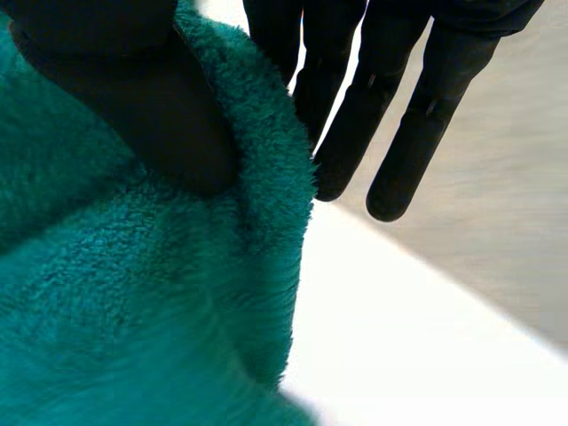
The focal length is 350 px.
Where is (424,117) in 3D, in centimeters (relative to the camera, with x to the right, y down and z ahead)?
(5.2, -3.4, 12.7)

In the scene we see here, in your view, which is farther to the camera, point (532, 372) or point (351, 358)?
point (532, 372)

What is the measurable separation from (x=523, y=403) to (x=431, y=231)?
1.315 feet

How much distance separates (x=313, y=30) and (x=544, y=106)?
560 mm

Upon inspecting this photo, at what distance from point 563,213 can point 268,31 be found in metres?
0.543

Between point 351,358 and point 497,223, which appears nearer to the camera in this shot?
point 351,358

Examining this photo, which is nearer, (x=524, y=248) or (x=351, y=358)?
(x=351, y=358)

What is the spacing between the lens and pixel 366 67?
0.134m

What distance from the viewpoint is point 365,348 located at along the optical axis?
295mm

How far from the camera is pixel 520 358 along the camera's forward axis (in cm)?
36.7

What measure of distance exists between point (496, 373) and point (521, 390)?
0.069 feet

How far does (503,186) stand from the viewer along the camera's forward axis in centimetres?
55.9

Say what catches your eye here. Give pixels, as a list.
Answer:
- fleece (134,294)

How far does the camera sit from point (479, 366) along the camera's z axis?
324mm

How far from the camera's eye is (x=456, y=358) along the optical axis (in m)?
0.325

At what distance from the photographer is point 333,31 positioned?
125mm

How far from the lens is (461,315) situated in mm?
426

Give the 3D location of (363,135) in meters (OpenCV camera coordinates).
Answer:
(0.033, -0.030, 0.141)
